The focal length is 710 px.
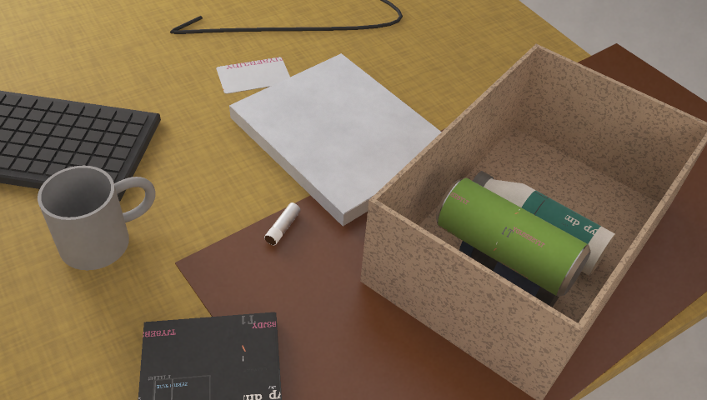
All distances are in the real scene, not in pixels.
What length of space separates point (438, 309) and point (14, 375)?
37.4 cm

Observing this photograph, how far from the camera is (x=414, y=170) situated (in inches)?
25.70

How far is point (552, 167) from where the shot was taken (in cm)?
81.7

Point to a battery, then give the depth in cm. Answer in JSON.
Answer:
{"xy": [282, 224], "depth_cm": 72.5}

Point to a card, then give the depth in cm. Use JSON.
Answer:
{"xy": [252, 75], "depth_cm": 90.4}

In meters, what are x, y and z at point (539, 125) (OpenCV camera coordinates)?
(0.216, -0.087, 0.832)

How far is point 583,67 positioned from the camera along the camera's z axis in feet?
2.467

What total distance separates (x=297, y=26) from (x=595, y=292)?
534 mm

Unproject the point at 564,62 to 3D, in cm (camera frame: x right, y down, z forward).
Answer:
(22.5, -14.6, 76.1)

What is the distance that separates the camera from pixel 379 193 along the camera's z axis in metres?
0.616

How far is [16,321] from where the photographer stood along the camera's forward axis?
653mm

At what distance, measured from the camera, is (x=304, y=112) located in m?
0.830

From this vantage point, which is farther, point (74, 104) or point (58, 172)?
point (74, 104)

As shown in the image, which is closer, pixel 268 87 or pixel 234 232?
pixel 234 232

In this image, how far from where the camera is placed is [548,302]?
2.153 ft

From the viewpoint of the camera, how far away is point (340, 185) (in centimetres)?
75.6

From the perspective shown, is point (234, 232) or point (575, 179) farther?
point (575, 179)

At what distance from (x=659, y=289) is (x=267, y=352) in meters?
0.394

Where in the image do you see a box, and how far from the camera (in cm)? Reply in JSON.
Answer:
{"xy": [335, 133], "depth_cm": 80.8}

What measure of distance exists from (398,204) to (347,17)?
0.427m
